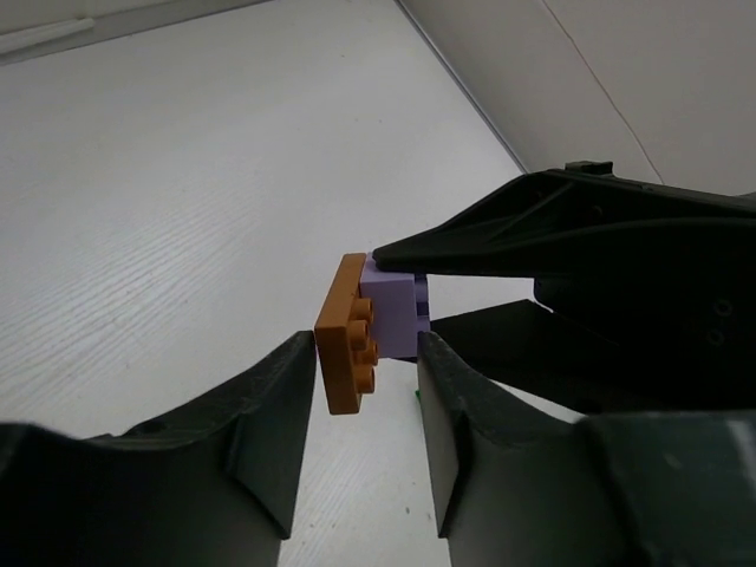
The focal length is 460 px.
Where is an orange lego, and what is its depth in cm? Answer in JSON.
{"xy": [347, 351], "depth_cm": 13.7}
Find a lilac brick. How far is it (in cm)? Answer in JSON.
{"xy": [397, 294], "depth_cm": 16.2}
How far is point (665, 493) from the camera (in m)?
0.031
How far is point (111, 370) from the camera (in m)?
0.318
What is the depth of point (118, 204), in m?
0.359
